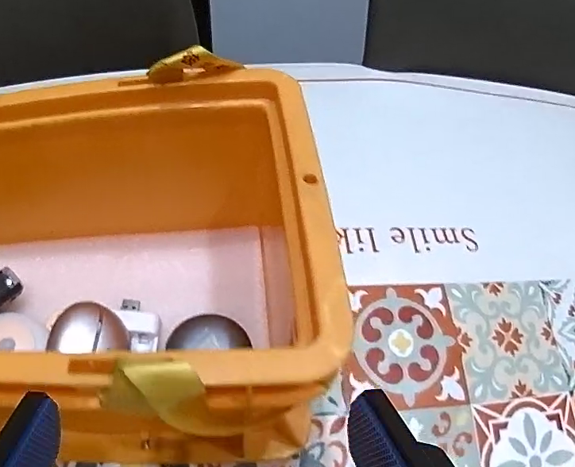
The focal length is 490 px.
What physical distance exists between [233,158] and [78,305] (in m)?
0.137

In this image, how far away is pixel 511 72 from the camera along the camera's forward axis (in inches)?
23.16

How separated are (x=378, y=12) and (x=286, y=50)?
458 millimetres

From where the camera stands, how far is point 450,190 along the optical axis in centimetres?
44.5

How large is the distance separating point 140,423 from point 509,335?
27.9 cm

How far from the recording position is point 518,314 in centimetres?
36.6

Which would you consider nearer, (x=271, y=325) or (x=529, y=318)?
(x=271, y=325)

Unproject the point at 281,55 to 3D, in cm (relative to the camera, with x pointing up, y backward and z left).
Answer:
(36.5, -96.5, 0.3)

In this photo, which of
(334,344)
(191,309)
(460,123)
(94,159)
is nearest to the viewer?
(334,344)

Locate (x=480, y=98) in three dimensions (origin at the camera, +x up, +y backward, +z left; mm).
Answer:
(164, -550, -238)

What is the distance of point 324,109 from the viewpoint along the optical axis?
504 mm

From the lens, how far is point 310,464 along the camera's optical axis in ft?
0.929

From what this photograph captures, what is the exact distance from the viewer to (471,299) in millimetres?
371

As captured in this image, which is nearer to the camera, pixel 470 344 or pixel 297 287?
pixel 297 287

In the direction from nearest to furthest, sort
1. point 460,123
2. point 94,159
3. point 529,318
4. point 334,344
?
point 334,344 < point 94,159 < point 529,318 < point 460,123

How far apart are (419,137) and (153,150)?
0.961 ft

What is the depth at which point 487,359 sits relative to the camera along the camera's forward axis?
0.339m

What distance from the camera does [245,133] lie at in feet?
0.996

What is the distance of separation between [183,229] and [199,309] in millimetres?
68

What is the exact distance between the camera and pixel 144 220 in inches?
13.95

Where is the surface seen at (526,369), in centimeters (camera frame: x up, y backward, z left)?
(-9.8, -33.5, -18.7)

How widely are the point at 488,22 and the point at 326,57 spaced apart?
481mm

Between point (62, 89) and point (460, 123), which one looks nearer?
point (62, 89)
